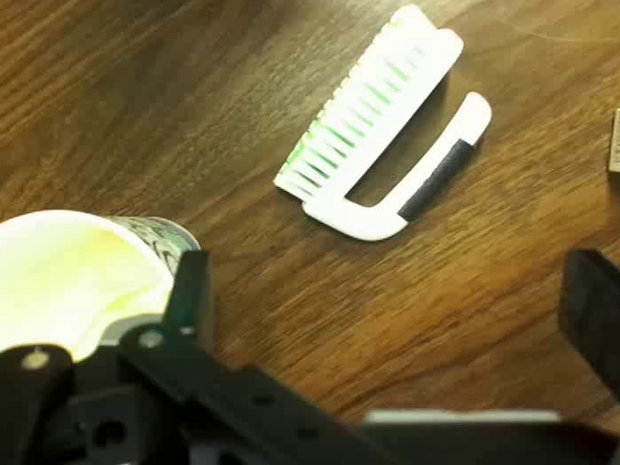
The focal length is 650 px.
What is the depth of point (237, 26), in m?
0.332
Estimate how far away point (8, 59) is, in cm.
34.4
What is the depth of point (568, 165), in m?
0.322
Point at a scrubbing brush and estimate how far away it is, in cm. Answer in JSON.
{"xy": [410, 56], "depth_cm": 29.5}
